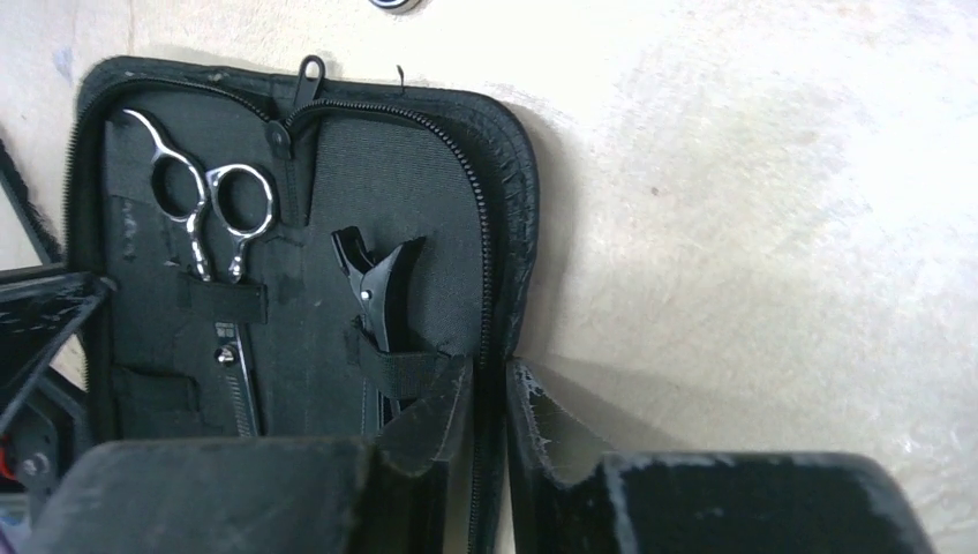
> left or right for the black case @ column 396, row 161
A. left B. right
A
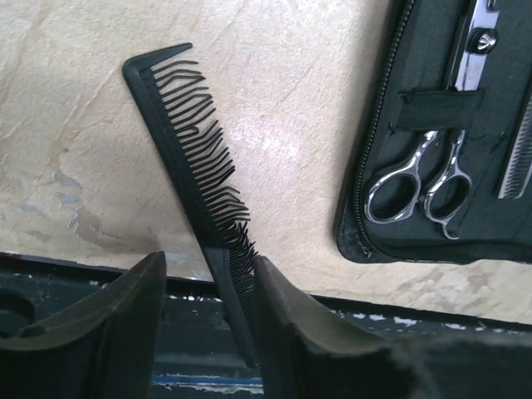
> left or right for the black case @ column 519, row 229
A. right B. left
A
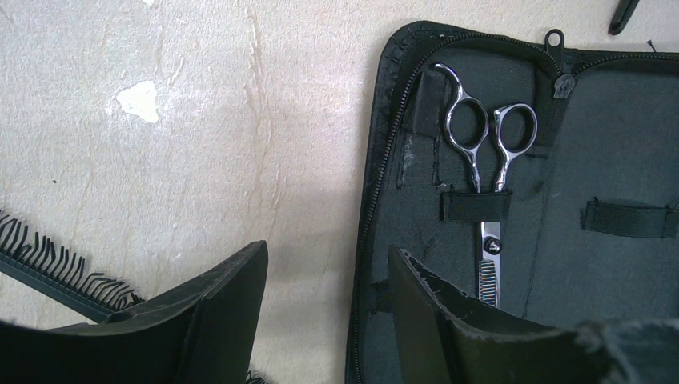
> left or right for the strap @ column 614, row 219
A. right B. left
A
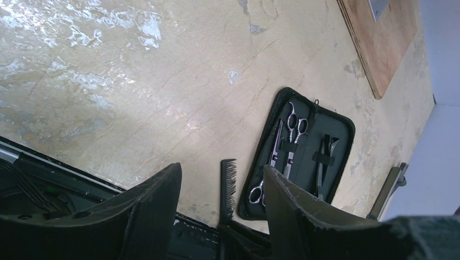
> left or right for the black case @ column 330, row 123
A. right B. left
A
